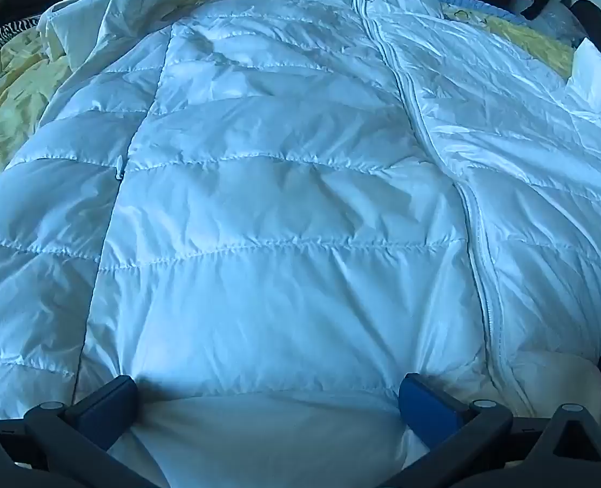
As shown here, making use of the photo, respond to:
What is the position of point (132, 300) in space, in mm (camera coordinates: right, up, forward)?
(-69, -22, 155)

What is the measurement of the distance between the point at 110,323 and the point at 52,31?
290mm

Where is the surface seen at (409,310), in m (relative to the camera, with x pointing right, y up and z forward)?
(0.046, -0.027, 0.164)

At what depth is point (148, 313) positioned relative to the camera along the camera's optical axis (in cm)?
15.2

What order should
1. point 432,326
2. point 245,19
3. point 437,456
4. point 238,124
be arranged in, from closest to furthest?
point 437,456, point 432,326, point 238,124, point 245,19

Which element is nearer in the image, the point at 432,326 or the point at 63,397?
the point at 63,397

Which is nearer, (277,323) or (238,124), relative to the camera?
(277,323)

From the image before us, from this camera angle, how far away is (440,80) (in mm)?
323

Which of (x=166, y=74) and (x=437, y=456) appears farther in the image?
(x=166, y=74)

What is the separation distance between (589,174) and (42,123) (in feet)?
1.25

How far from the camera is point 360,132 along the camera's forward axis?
0.23 m

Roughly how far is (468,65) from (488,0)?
4.371 ft

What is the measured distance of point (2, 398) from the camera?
0.376 feet

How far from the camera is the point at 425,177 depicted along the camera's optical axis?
20.7 cm

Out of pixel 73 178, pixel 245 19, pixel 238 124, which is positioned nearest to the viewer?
pixel 73 178

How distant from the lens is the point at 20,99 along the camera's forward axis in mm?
278

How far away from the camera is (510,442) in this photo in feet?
0.27

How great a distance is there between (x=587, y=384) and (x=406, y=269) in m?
0.10

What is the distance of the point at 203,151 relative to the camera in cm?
20.6

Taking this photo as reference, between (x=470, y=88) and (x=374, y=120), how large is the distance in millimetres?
156

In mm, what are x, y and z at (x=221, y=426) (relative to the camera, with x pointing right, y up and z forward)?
(-27, -64, 129)

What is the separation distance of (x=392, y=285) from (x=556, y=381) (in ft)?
0.29

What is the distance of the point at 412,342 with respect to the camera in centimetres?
15.8
